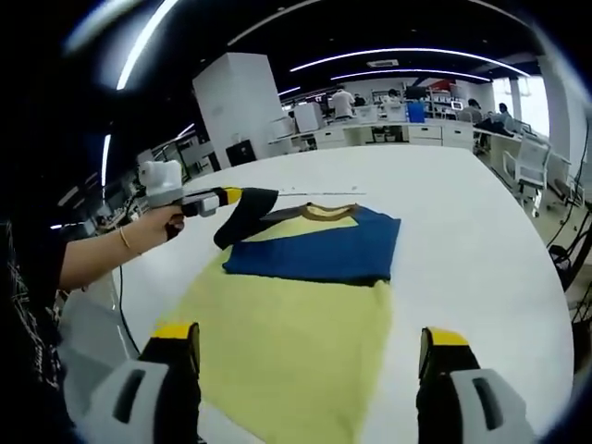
camera to the spot at pixel 361,290 distance pls
Give it in centimeters.

about 24.5 cm

What's the spatial distance between the white table at 472,250 and the garment at 296,324? Give it in centimeters.

about 29.8 cm

Compare the depth of the spot at pixel 290,207 and the garment at 296,324; which is closer to the camera?

the garment at 296,324

How far is the spot at pixel 173,272 from me, looking through this camera? Give it in centimeters.

about 39.8 cm

Depth estimate for the white table at 472,250, please. Give it in centimeters.

about 23.4 cm

